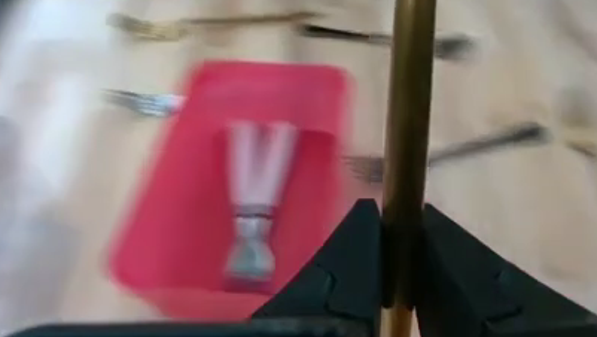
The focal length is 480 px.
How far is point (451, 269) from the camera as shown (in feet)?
0.23

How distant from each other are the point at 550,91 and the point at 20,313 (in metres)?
0.45

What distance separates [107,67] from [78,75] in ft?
0.09

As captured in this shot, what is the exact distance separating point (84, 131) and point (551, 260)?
0.39m

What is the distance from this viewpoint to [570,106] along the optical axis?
40.1 cm

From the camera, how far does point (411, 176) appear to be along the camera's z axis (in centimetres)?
8.8

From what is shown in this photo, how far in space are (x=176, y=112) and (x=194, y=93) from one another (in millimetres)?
32

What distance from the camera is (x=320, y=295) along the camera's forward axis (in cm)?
6.5

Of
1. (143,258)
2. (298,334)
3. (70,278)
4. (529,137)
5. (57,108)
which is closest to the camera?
(298,334)

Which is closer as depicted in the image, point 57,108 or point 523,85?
point 523,85

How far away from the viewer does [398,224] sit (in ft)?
0.30

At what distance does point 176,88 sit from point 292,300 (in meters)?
0.42

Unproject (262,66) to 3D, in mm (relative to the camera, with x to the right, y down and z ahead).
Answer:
(-27, -80, 376)

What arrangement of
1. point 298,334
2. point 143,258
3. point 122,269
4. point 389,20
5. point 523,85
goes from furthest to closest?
1. point 389,20
2. point 523,85
3. point 143,258
4. point 122,269
5. point 298,334

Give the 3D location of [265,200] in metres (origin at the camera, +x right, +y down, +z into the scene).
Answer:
(-0.023, 0.023, 0.368)

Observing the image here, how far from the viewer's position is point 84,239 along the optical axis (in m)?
0.38

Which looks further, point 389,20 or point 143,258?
point 389,20

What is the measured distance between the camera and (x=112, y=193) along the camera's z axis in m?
0.40

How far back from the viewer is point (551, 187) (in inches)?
14.14

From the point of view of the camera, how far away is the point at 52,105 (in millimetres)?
466

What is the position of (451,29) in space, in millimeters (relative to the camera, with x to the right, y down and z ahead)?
(159, -145, 479)

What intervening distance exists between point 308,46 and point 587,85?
0.27 metres

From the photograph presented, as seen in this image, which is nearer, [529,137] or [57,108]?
[529,137]
